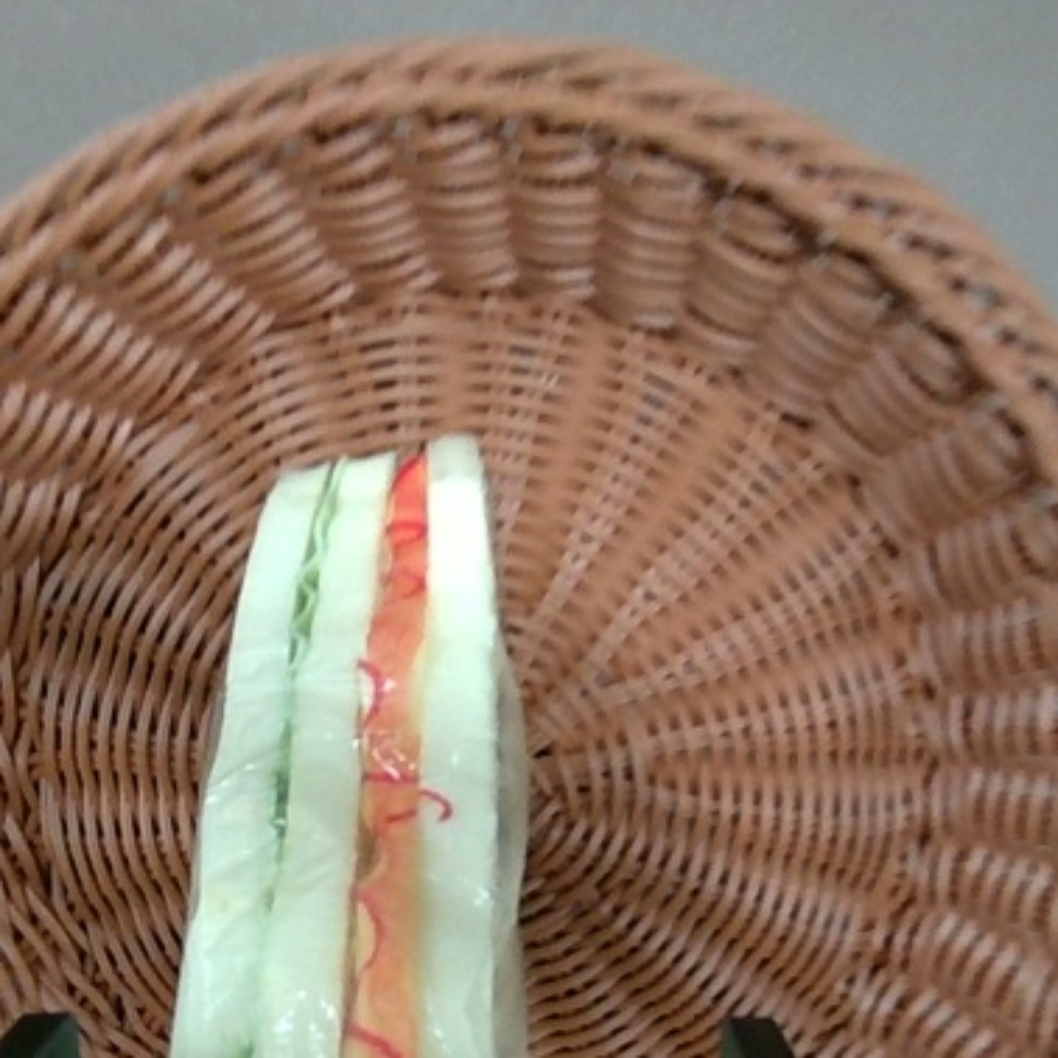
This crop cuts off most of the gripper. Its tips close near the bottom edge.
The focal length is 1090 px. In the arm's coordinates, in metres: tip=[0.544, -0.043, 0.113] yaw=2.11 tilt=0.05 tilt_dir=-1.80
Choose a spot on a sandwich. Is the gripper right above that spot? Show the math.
Sandwich: pixel (356, 871)
Going straight down, the gripper lands at: (408, 1033)
Error right in the picture ~ -0.009 m
Error up in the picture ~ 0.022 m
Picture right, in the arm's axes = (cos(yaw), sin(yaw)) = (cos(2.11), sin(2.11)) = (-0.513, 0.858)
Picture up, in the arm's axes = (-sin(yaw), cos(yaw)) = (-0.858, -0.513)
Move = error right * picture right + error up * picture up = -0.009 * (-0.513, 0.858) + 0.022 * (-0.858, -0.513) = (-0.014, -0.019) m
Goal = tip + move = (0.544, -0.043) + (-0.014, -0.019) = (0.530, -0.062) m
Distance to move = sqrt((-0.014)**2 + (-0.019)**2) = 0.024 m
Lined up (within 0.02 m)? 0.024 >= 0.02, so no
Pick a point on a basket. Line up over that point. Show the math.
Basket: pixel (846, 703)
Going straight down, the gripper lands at: (408, 1033)
Error right in the picture ~ 0.092 m
Error up in the picture ~ 0.036 m
Picture right, in the arm's axes = (cos(yaw), sin(yaw)) = (cos(2.11), sin(2.11)) = (-0.513, 0.858)
Picture up, in the arm's axes = (-sin(yaw), cos(yaw)) = (-0.858, -0.513)
Move = error right * picture right + error up * picture up = 0.092 * (-0.513, 0.858) + 0.036 * (-0.858, -0.513) = (-0.078, 0.060) m
Goal = tip + move = (0.544, -0.043) + (-0.078, 0.060) = (0.466, 0.017) m
Distance to move = sqrt((-0.078)**2 + 0.060**2) = 0.098 m
Lined up already (within 0.02 m)? 0.098 >= 0.02, so no
